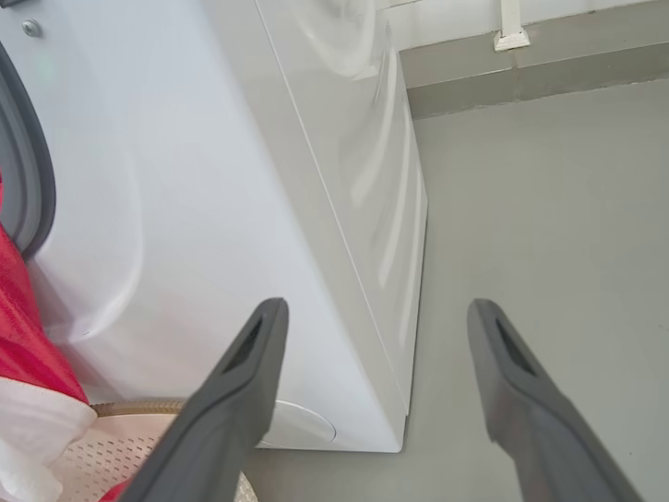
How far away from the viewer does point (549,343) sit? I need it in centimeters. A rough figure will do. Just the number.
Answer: 48
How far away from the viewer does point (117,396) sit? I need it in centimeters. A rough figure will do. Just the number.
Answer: 45
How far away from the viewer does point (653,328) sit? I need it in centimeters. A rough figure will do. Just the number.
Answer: 46
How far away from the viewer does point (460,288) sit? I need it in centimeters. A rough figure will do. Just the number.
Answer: 58
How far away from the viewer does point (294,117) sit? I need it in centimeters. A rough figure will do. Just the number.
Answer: 25
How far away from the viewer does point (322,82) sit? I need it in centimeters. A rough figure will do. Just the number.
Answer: 30
